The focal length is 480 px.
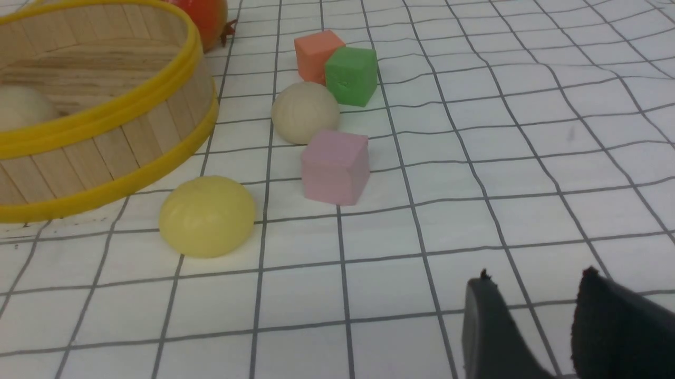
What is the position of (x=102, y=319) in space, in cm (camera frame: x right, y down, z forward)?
(-13.2, 6.5, 25.9)

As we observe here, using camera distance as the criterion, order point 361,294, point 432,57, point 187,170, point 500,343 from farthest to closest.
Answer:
point 432,57 > point 187,170 > point 361,294 > point 500,343

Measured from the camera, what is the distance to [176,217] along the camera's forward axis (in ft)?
0.88

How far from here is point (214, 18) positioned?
439 millimetres

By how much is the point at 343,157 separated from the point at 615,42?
304mm

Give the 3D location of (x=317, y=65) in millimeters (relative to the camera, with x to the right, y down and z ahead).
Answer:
(-26, -113, 406)

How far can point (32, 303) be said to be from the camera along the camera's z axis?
27.2cm

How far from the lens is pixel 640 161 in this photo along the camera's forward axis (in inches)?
12.45

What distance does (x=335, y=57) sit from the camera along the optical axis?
1.272ft

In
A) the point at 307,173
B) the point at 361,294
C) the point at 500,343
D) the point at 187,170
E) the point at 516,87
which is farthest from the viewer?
the point at 516,87

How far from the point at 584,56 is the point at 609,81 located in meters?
0.04

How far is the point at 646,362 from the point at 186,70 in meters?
0.32

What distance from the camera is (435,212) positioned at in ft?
0.97

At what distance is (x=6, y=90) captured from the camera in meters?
0.32

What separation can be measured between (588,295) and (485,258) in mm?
163

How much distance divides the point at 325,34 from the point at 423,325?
0.28 metres

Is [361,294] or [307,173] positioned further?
[307,173]

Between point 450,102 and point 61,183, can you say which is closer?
point 61,183

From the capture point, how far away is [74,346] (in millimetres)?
248

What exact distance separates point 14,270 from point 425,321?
24.9cm

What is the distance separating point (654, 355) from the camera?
89 mm

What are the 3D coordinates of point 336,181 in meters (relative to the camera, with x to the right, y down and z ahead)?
(-0.007, -0.010, 0.295)
